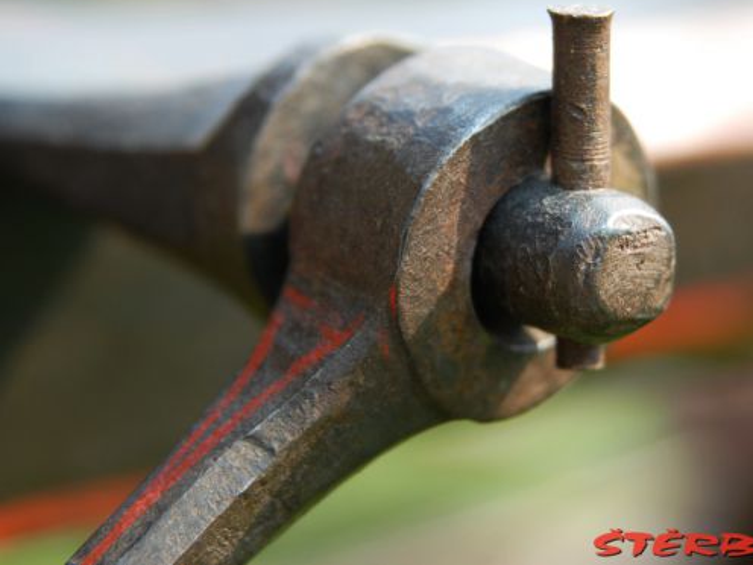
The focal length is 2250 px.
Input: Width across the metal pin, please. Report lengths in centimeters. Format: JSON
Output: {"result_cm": 0.6}
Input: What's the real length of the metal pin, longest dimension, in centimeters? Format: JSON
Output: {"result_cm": 3.9}
